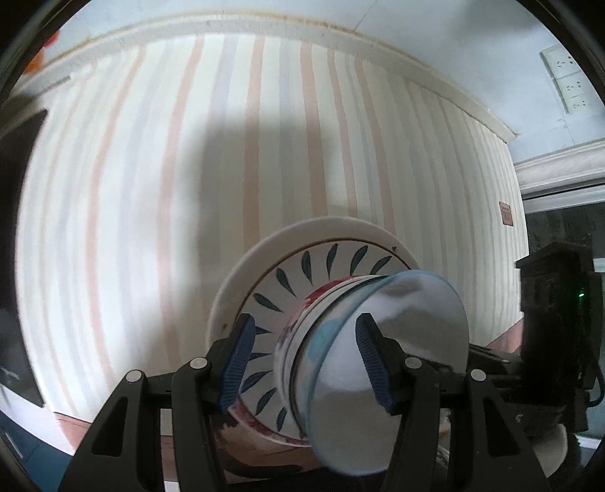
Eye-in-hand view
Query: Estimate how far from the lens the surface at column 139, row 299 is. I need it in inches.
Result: 6.3 inches
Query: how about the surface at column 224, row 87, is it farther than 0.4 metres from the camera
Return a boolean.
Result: false
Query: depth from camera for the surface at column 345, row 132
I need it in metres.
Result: 0.224 metres
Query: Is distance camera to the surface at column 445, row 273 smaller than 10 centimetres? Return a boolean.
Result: false
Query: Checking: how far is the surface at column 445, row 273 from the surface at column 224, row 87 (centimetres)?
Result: 34.1 centimetres
